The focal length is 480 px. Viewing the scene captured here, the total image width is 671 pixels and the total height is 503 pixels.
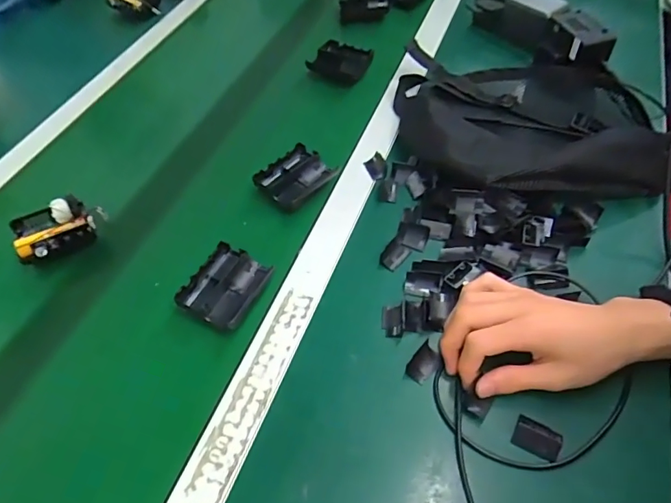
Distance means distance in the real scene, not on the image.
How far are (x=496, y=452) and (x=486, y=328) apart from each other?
0.092 metres

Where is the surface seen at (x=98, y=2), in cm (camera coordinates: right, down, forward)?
(-49.4, -51.8, 98.5)

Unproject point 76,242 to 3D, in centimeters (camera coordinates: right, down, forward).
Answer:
(-27.8, -0.9, 50.7)

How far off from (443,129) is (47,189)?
0.920 m

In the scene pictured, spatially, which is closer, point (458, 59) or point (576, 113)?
point (576, 113)

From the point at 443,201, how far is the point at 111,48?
0.868m

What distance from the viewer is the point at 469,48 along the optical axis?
0.691 metres

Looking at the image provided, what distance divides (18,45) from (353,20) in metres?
0.738

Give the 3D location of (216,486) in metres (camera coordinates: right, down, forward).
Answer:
(-0.091, 0.179, 0.365)

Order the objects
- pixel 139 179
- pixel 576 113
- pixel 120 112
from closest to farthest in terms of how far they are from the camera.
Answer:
1. pixel 576 113
2. pixel 120 112
3. pixel 139 179

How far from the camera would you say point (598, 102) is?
58.1 centimetres

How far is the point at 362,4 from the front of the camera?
0.780 metres

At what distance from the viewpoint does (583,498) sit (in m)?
0.352

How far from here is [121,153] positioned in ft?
3.720

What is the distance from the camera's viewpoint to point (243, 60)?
1.256m

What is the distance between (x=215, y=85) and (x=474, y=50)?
718 mm

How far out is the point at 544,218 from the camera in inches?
19.11

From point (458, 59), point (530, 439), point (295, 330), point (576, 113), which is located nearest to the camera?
point (530, 439)

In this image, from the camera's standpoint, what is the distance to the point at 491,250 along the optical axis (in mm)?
471

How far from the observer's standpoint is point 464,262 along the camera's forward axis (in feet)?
1.508

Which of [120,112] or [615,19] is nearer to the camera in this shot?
[615,19]

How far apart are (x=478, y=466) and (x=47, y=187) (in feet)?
3.496

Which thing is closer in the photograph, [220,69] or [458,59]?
[458,59]
